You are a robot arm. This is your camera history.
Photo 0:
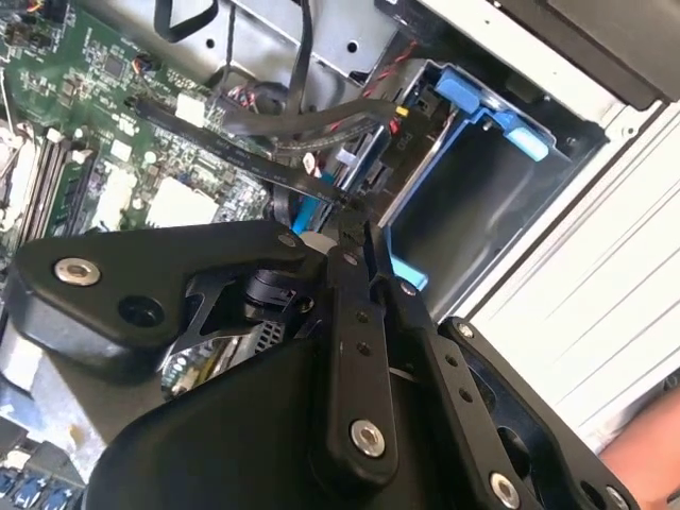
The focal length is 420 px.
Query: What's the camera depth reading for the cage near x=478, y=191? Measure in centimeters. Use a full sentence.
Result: The range from the camera to the cage near x=478, y=191 is 22.8 centimeters.
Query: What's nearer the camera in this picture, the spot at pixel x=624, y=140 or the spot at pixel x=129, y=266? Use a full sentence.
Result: Between the spot at pixel x=624, y=140 and the spot at pixel x=129, y=266, the lens is nearest to the spot at pixel x=129, y=266.
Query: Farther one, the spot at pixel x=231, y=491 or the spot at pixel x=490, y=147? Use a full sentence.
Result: Comparing how far the spot at pixel x=231, y=491 and the spot at pixel x=490, y=147 are from the camera, the farther is the spot at pixel x=490, y=147.
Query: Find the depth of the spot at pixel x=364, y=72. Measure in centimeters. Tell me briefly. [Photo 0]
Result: The spot at pixel x=364, y=72 sits 20.3 centimeters from the camera.
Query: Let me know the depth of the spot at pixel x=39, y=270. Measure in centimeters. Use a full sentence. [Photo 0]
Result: The distance from the camera to the spot at pixel x=39, y=270 is 6.5 centimeters.
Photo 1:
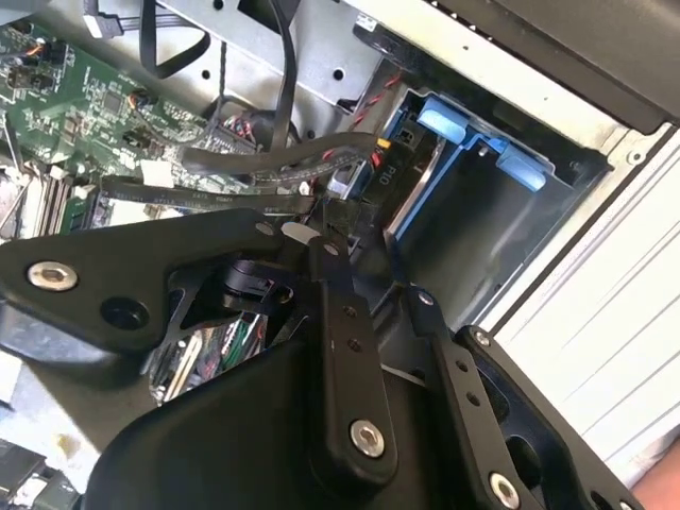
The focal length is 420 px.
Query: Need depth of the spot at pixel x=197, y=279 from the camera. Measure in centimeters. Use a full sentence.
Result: Relative to the camera, the spot at pixel x=197, y=279 sits at a depth of 9.0 centimeters.
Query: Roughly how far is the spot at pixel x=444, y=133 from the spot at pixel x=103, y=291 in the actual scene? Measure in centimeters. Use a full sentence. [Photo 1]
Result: The spot at pixel x=444, y=133 and the spot at pixel x=103, y=291 sit about 11.0 centimeters from each other.
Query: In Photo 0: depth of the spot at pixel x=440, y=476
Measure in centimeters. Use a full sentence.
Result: The camera sees the spot at pixel x=440, y=476 at a depth of 7.1 centimeters.
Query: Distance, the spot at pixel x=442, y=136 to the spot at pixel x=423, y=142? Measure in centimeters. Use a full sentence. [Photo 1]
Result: distance from the spot at pixel x=442, y=136 to the spot at pixel x=423, y=142 is roughly 0.7 centimeters
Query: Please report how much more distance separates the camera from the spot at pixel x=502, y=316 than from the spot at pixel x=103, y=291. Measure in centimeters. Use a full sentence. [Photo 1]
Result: Relative to the camera, the spot at pixel x=502, y=316 is deeper than the spot at pixel x=103, y=291 by 8.7 centimeters.
